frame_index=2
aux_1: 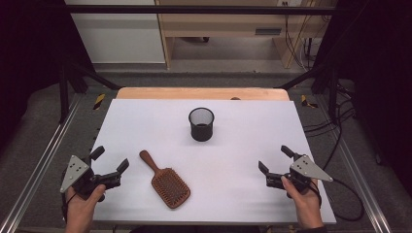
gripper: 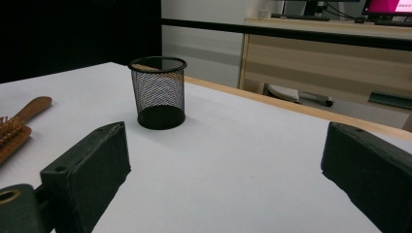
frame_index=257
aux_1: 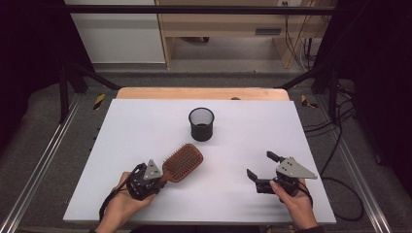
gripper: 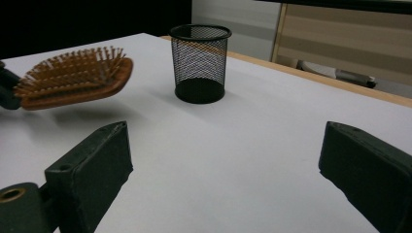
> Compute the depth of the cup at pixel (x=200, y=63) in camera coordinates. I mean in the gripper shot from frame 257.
11.2 inches
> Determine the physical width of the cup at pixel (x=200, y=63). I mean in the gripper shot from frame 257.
3.0 inches
